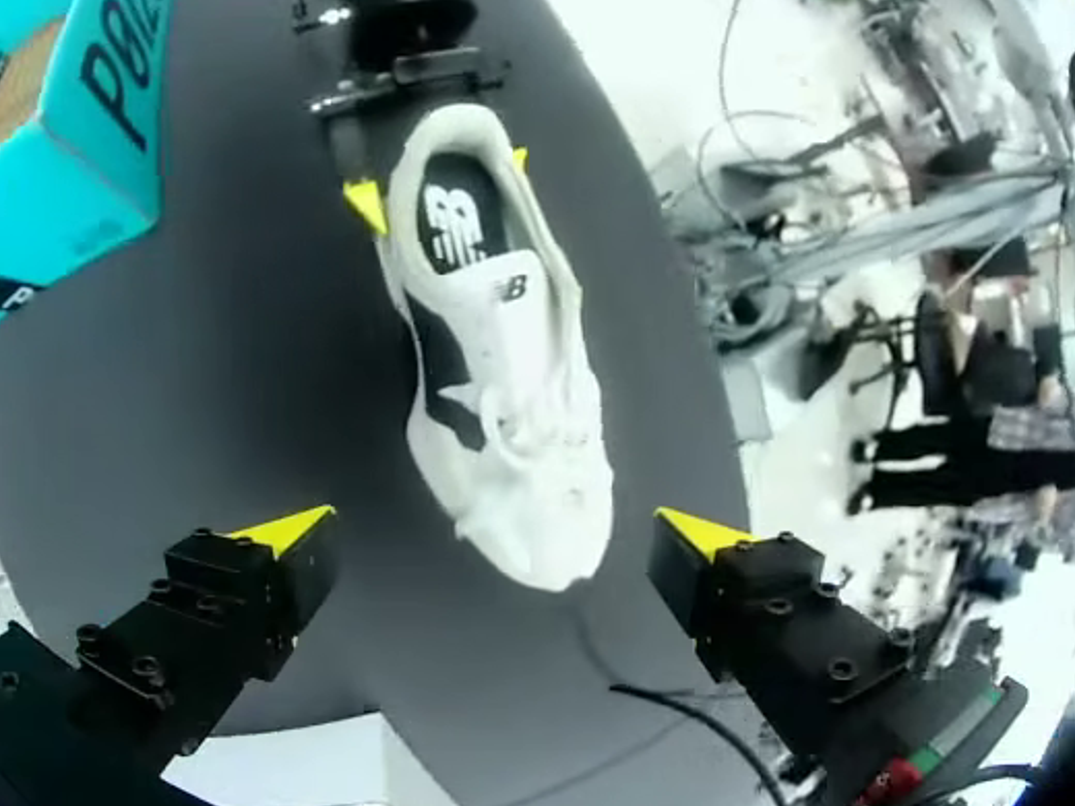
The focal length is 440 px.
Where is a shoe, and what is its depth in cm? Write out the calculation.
Pixel: (503, 432)
Edges: (418, 361), (582, 336)
Apparent size = √((582 − 418)² + (361 − 336)²) = 166 px
Real size ≈ 8.6 cm
Distance = focal length × real size / apparent size = 440 × 8.6 / 166 = 22.8 cm
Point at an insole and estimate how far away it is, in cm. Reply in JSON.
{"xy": [462, 215], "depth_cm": 25.3}
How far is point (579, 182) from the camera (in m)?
0.331
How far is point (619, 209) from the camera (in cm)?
33.9
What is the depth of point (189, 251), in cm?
24.6
